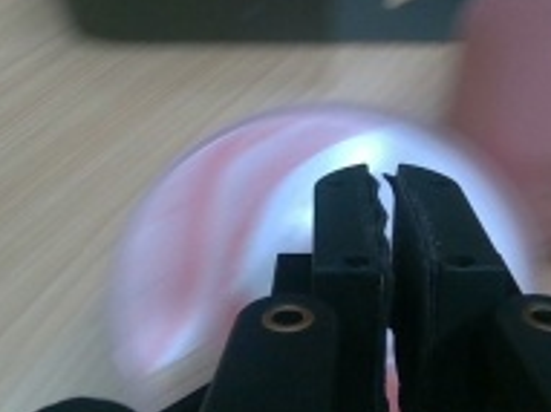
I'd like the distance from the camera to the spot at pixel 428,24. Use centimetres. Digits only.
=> 26.6
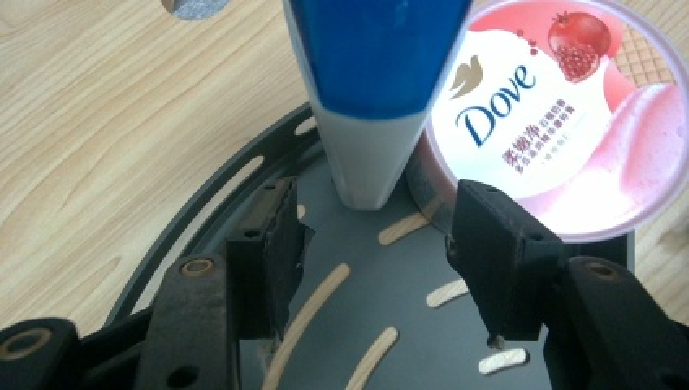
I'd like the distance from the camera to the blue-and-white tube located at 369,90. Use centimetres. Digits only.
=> 5.8
